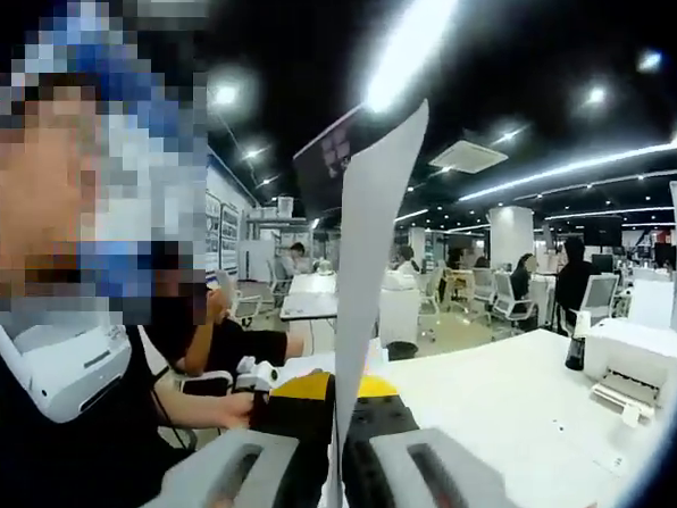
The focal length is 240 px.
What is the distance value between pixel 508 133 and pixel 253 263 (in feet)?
15.24

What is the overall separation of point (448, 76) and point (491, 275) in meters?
2.68

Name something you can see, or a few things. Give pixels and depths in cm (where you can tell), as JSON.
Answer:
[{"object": "white printer", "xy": [634, 364]}, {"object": "white table", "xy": [503, 409], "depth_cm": 34.6}, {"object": "single upright sheet", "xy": [373, 239]}]

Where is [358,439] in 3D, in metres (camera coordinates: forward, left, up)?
(0.059, -0.007, -0.059)

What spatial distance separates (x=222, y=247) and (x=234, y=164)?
55.98 inches

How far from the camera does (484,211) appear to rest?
5.16m

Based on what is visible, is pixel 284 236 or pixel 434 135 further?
pixel 284 236

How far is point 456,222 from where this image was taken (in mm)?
5183

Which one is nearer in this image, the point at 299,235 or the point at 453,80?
the point at 453,80

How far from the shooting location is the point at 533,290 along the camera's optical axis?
8.034ft

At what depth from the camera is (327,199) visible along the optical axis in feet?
3.20

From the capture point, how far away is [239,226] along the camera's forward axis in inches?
167.34

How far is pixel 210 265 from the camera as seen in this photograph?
9.994 ft

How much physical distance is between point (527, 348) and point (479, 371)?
0.30m

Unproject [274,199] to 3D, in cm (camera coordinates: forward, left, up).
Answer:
(530.7, 147.7, 127.1)

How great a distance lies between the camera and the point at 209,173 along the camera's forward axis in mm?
2848

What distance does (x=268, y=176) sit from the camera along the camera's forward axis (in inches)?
174.17

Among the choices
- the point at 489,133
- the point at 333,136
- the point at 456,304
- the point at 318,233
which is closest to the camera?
the point at 333,136
